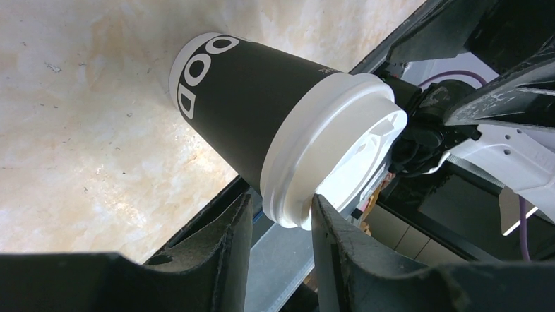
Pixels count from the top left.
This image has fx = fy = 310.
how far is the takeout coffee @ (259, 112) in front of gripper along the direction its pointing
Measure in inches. 1.0
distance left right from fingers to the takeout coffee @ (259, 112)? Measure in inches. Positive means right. -0.4
